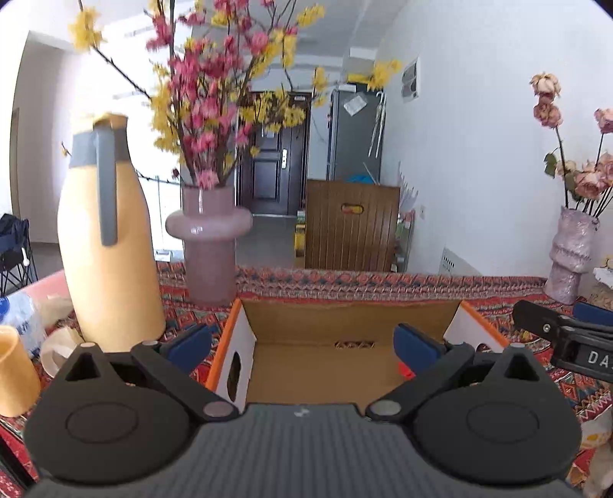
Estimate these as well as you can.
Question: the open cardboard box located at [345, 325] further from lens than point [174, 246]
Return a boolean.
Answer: False

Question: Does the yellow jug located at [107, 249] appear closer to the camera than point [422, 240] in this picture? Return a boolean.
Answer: True

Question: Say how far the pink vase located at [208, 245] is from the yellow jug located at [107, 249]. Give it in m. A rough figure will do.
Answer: Roughly 0.18m.

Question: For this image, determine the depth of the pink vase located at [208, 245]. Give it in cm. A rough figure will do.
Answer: It's about 43cm away.

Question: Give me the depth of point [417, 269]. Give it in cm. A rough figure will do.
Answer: About 187cm.

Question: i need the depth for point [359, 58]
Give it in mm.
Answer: About 3033mm from the camera.

